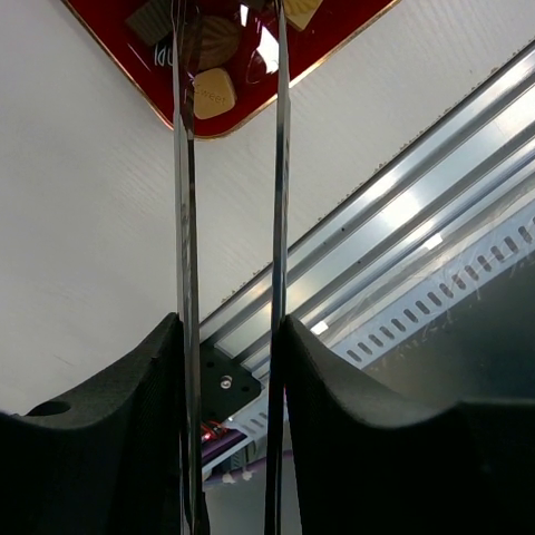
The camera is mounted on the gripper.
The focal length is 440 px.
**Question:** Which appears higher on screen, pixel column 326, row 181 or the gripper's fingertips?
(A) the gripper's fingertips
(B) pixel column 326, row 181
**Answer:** B

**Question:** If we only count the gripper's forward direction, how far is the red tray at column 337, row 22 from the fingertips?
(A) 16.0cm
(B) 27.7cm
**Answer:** A

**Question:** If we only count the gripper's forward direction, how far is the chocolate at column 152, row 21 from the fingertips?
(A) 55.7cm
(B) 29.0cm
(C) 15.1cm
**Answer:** C

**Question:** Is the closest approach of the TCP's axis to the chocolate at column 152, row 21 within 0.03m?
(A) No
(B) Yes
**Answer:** A

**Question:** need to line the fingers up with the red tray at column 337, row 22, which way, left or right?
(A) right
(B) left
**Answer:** A

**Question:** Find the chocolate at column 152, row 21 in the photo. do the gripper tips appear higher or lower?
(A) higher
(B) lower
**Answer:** B

